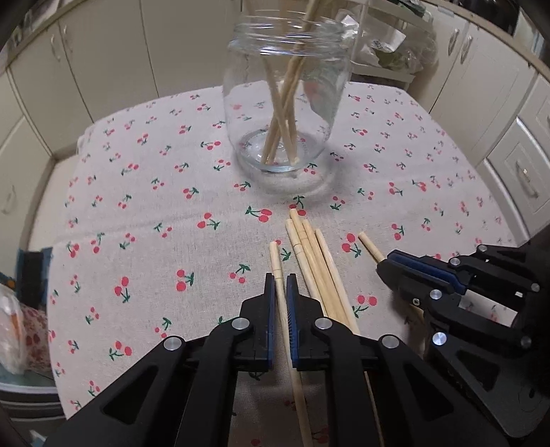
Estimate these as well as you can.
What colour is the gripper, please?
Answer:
The gripper is mostly black.
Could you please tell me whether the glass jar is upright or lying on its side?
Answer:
It is upright.
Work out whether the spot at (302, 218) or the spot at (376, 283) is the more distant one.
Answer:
the spot at (302, 218)
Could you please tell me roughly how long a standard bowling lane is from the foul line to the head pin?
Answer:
It is 60 feet, or about 18.3 metres, long.
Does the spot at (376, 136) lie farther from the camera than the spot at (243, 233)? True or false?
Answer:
true
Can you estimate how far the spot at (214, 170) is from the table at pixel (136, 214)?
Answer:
around 7.3 centimeters
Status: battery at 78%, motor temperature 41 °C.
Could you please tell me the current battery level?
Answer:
78%
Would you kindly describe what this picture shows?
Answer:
A robotic gripper is over a cherry-patterned tablecloth with several thin wooden sticks lying on it, and a clear glass jar holding more sticks stands behind them.
